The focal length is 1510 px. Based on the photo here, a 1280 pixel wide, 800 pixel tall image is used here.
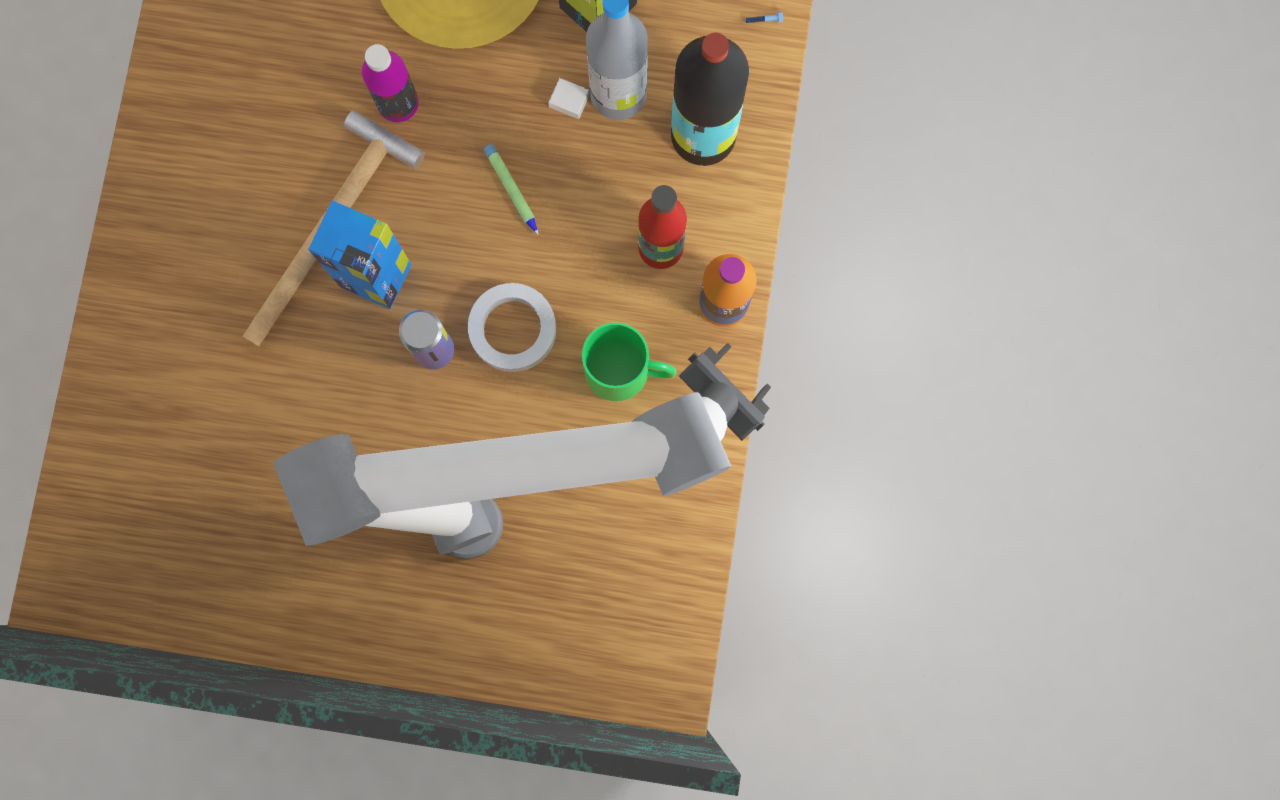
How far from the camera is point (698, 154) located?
6.491ft

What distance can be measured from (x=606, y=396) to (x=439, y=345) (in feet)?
0.747

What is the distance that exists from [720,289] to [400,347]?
0.440 meters

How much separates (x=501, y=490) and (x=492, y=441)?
4.3 cm

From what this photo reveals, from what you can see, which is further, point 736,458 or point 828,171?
point 828,171

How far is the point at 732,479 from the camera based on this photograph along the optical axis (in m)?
1.959

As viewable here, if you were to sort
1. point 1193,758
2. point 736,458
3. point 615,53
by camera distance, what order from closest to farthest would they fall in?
1. point 615,53
2. point 736,458
3. point 1193,758

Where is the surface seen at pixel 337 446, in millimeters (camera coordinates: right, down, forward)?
(-251, 39, 1259)

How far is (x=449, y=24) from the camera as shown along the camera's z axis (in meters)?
2.043

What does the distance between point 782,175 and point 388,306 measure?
55.0 centimetres

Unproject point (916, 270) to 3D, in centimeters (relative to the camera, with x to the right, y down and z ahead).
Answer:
(49.4, -23.1, 270.6)

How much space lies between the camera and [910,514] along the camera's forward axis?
2.639 m

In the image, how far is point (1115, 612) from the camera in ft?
8.576

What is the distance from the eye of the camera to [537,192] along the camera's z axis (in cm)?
201.7

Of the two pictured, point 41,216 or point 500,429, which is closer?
point 500,429

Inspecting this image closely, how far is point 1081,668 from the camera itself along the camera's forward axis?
8.528ft

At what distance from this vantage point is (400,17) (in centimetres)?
203.9

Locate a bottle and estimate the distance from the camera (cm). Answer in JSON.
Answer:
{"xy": [727, 290], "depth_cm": 184.2}
